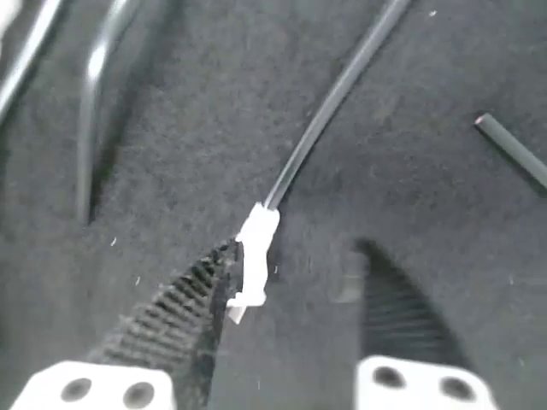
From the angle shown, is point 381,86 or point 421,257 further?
point 421,257

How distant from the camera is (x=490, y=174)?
0.131 meters

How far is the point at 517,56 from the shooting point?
4.48 inches

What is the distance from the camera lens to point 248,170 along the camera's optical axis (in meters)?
0.134

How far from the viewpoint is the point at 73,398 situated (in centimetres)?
7.3

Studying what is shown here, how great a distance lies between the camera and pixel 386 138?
0.417ft

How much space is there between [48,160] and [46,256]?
1.68 inches

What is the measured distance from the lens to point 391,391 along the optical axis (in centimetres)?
7.3

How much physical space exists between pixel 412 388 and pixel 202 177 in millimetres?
91

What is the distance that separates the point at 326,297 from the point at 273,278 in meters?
0.023

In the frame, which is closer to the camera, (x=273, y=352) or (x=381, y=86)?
(x=381, y=86)

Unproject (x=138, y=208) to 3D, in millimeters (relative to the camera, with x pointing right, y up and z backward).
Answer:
(-48, -4, -143)

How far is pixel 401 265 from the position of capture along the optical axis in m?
0.150

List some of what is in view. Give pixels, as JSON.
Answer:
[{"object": "small plug", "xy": [256, 248]}]

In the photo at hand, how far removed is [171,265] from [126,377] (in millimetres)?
80

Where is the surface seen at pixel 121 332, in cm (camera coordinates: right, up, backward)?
(-3.3, -3.0, -8.8)

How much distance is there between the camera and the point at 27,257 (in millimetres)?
155

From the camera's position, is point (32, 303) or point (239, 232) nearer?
point (239, 232)
